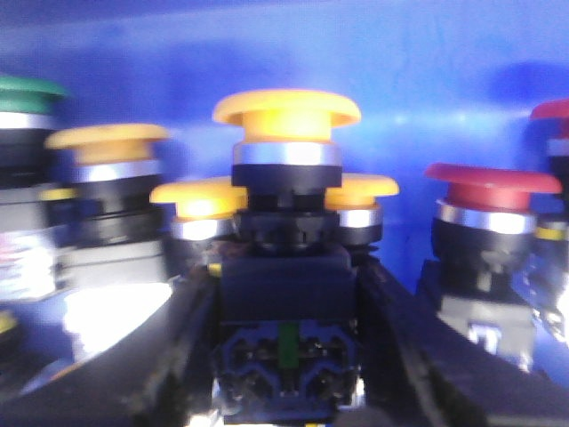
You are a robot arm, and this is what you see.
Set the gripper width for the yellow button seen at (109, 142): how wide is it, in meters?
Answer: 0.012 meters
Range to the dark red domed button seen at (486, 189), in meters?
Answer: 0.132 meters
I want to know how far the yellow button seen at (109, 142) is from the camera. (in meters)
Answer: 0.145 meters
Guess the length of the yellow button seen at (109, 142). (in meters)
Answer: 0.039 meters
